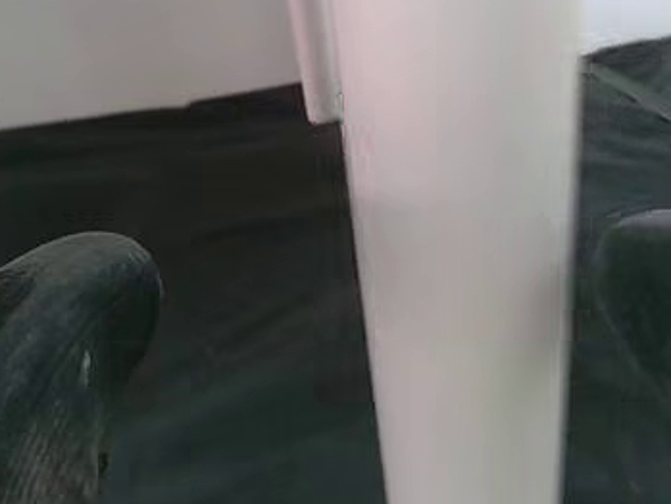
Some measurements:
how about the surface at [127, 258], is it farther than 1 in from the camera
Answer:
yes
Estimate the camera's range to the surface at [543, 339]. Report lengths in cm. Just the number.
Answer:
10.7
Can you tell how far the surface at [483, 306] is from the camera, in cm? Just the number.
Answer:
10.0
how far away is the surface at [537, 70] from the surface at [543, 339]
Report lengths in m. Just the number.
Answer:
0.037
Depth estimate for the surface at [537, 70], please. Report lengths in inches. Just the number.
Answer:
3.5
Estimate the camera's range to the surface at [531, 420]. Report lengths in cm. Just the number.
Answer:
11.2
